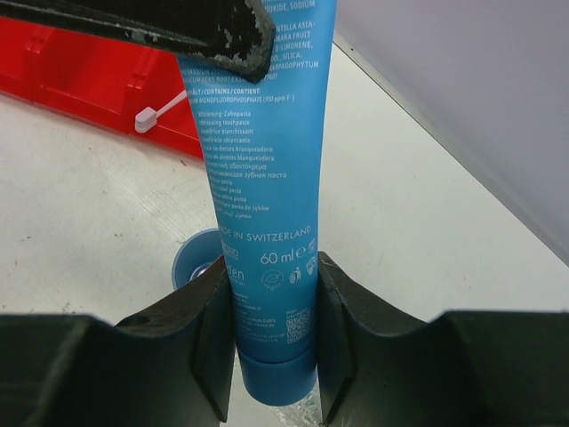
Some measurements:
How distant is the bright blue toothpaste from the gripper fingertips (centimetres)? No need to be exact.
7 cm.
